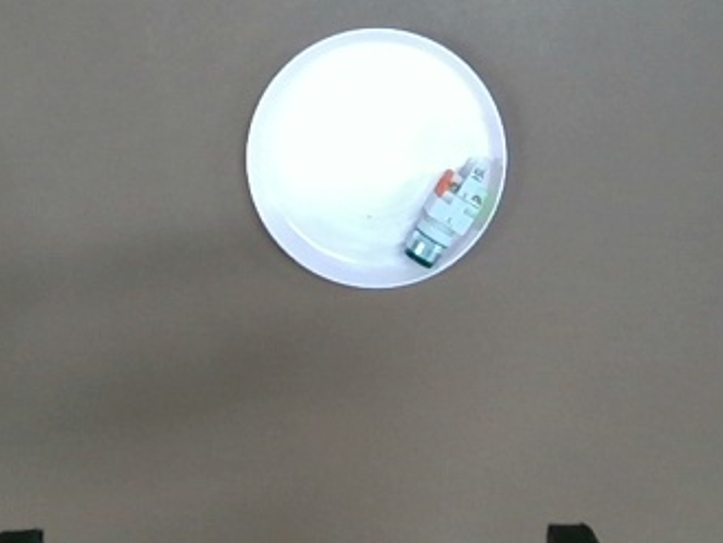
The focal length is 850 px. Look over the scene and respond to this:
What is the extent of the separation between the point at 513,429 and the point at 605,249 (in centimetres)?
15.5

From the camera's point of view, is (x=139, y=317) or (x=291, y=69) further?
(x=139, y=317)

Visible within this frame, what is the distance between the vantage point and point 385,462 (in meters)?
0.67

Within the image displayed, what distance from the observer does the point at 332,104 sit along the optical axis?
607mm

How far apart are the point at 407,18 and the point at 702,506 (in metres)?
0.44

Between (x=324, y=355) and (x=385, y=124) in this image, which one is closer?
(x=385, y=124)

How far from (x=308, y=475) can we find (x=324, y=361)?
9.4 cm

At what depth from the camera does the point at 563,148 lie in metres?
0.62

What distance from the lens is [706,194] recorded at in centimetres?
62.3

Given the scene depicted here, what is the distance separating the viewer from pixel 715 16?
59.6 cm

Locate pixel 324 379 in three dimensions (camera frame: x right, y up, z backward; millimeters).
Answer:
(-29, -82, -655)

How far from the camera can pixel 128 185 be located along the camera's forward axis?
62.4cm

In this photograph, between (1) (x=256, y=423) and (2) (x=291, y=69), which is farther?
(1) (x=256, y=423)

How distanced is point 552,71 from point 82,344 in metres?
0.41

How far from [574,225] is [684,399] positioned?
0.16 m

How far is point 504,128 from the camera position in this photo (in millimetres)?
614

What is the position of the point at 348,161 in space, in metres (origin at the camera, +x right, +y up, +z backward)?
(-0.010, 0.080, -0.616)

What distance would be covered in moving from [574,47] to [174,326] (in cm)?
35.9

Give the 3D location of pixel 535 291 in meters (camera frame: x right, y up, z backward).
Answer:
(0.130, -0.014, -0.639)

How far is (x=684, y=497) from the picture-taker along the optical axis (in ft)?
2.21

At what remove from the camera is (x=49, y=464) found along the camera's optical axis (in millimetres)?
671
